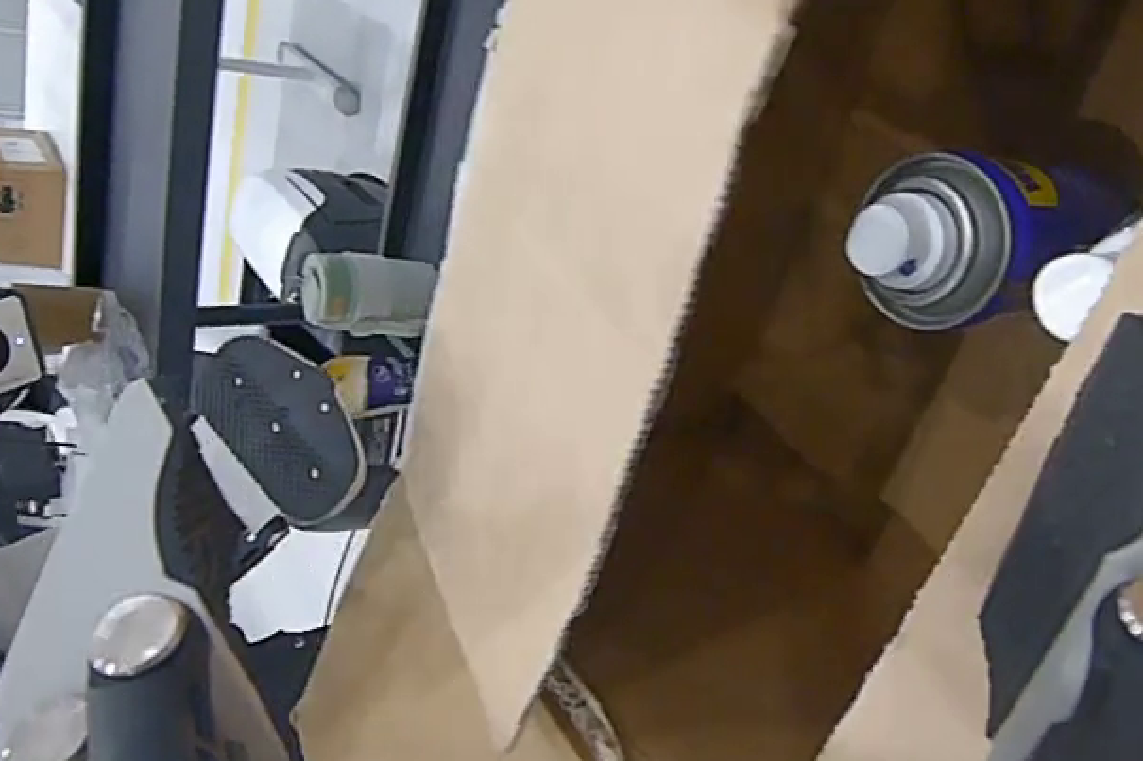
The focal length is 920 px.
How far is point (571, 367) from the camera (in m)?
0.227
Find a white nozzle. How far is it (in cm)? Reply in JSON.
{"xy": [902, 235], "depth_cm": 21.5}
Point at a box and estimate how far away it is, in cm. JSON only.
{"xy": [4, 172], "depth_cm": 150.5}
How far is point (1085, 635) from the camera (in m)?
0.070
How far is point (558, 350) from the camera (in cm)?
23.1
